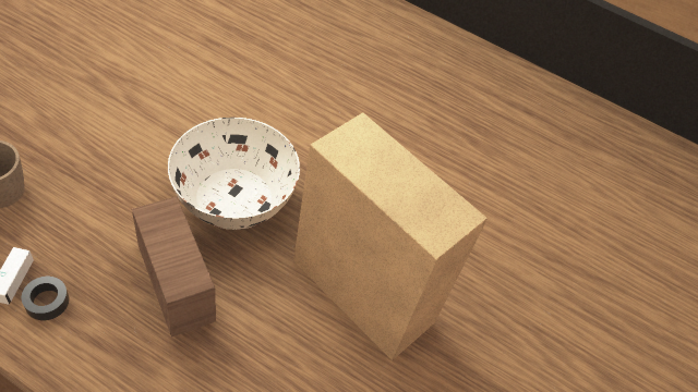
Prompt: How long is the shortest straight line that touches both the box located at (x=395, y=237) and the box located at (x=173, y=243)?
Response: 0.13 m

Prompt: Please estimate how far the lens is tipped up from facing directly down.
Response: 38°

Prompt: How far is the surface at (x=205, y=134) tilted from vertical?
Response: 16°

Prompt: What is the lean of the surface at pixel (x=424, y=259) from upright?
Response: 0°

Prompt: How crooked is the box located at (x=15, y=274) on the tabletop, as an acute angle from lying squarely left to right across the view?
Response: 80°

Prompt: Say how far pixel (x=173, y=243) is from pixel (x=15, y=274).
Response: 0.20 m

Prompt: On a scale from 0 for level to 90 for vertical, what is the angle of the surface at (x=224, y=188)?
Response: 0°

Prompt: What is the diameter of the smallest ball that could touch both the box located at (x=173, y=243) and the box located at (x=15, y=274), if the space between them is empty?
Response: 0.13 m

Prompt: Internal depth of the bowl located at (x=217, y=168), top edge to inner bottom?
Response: 0.07 m

